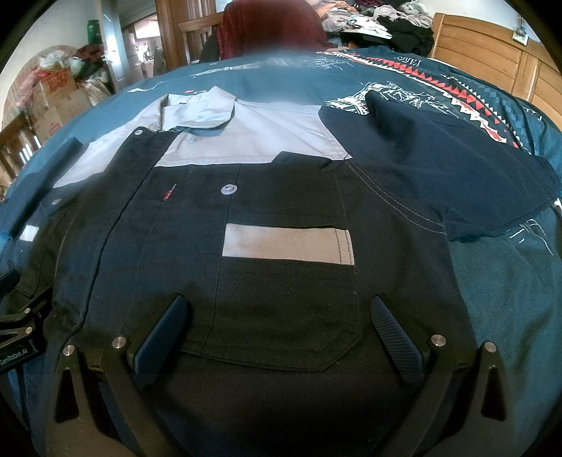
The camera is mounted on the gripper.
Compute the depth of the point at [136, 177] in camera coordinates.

roughly 15cm

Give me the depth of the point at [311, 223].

roughly 12cm

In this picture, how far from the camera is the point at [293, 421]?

roughly 5cm

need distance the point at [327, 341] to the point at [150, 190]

roughly 15cm

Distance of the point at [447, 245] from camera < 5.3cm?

no

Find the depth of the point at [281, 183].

roughly 14cm

